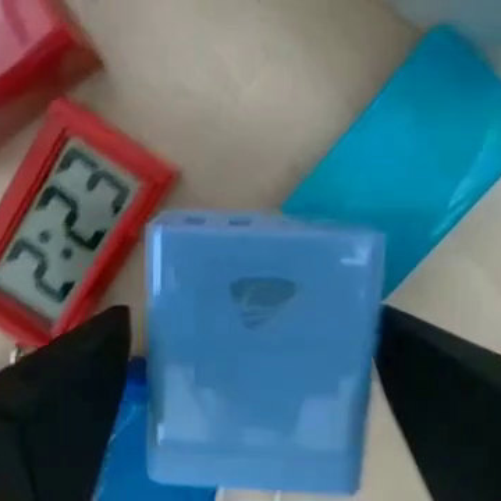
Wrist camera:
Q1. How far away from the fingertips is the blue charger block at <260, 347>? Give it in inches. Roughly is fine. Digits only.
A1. 1

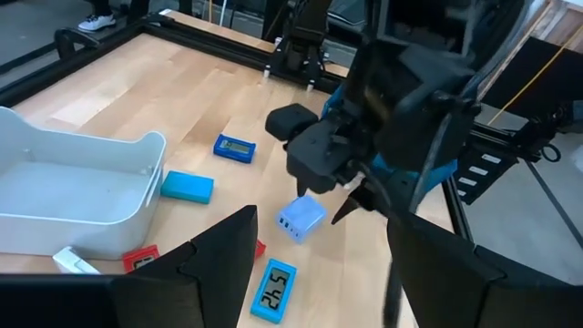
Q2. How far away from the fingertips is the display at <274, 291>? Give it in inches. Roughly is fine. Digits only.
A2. 10

